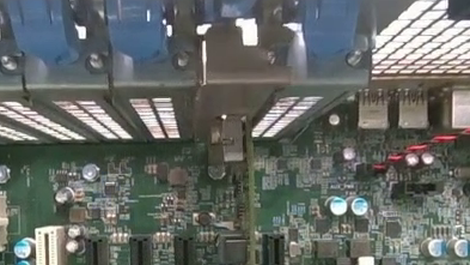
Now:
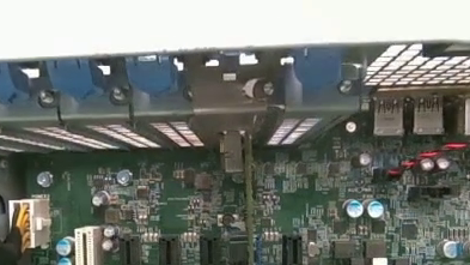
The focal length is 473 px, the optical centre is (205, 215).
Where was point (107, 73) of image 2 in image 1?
[82, 37]
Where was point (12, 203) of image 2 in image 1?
out of view
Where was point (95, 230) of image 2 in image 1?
[58, 230]
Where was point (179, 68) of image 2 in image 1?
[168, 33]
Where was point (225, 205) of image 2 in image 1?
[201, 203]
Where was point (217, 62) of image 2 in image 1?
[211, 27]
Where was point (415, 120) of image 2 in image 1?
[400, 113]
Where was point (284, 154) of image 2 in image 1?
[263, 148]
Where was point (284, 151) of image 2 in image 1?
[263, 145]
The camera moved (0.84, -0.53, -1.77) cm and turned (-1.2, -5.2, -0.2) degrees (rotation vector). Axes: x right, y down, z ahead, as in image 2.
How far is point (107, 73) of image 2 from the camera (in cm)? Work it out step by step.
Match in image 1: (82, 37)
Lens distortion: small
With the camera's turn undone = (82, 37) rotated by (1.2, 5.2, 0.2) degrees = (127, 29)
Shift in y = 29 - 73 = -44 px
Pixels from centre = 29 - 215 = -186 px
Depth = (focal length * move down - pixels from centre * move ahead) / shift = (473 * (-0.53) - (-186) * (-1.77)) / (-44) = (-250.69 - 329.22) / (-44) = -579.91 / (-44) = 13.2 cm
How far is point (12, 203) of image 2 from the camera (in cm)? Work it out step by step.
Match in image 1: out of view, so can't triangulate
Depth ~ 22.2 cm
